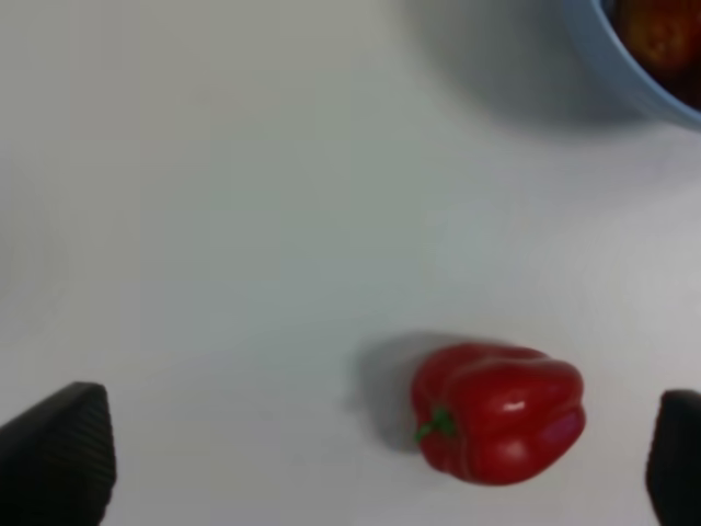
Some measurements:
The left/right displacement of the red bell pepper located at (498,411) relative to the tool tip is 6 cm to the right.
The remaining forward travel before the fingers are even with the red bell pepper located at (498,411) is 16 cm.
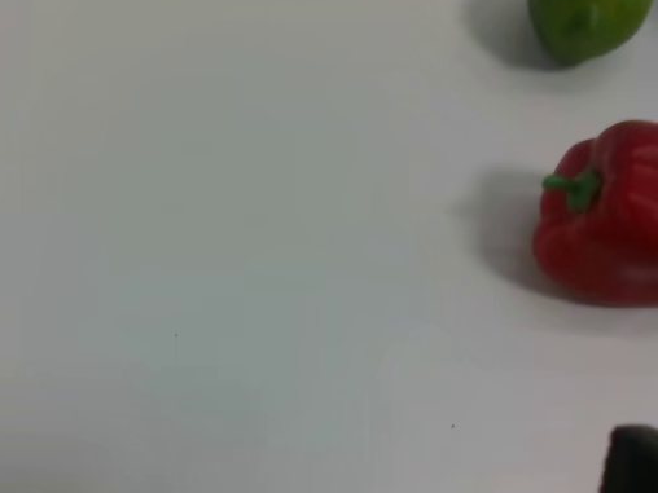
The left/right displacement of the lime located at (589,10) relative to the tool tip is 18 cm to the right.
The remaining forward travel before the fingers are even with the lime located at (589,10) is 34 cm.
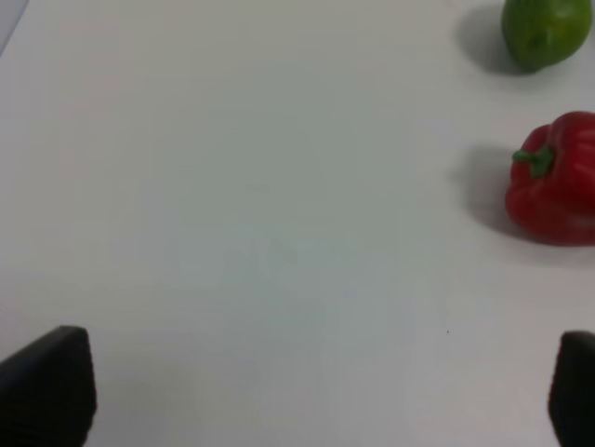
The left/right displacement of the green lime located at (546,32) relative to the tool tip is 18 cm to the right.
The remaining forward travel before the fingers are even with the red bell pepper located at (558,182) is 24 cm.
